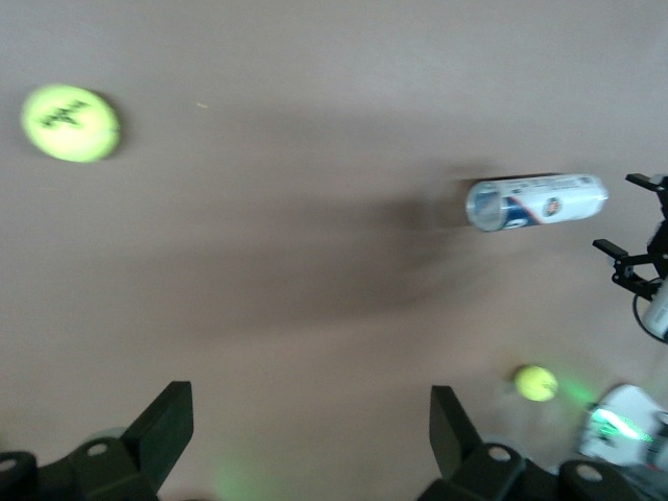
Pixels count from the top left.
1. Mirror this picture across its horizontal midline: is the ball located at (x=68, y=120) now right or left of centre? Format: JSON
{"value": "left"}
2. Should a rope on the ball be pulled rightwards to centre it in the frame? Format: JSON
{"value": "yes"}
